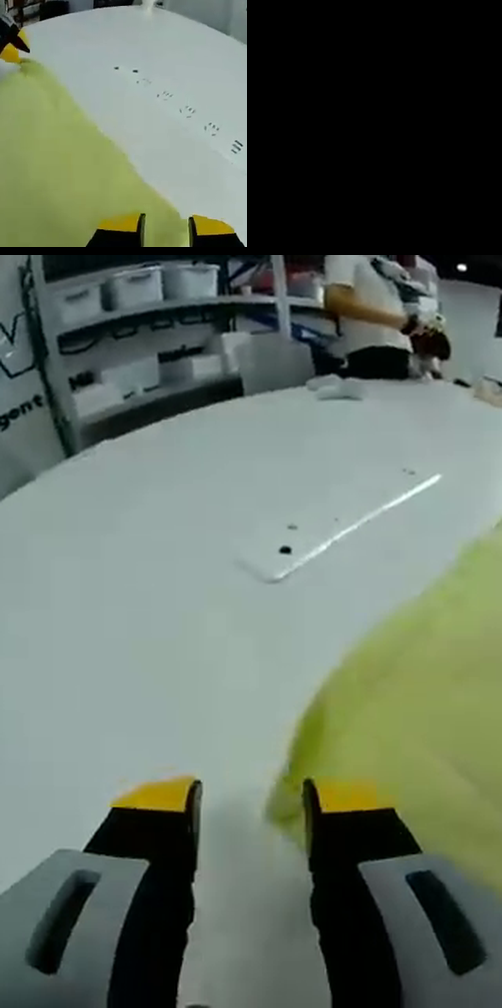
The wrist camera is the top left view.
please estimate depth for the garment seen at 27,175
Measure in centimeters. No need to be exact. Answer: 16 cm or so.
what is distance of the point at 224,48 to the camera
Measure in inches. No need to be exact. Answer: Its depth is about 18 in.
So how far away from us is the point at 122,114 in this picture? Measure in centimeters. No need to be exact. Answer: 23 cm or so.
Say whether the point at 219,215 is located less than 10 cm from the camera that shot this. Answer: No.
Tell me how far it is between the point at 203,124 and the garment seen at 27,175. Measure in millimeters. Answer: I'd say 224 mm.
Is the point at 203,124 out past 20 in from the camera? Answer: No.
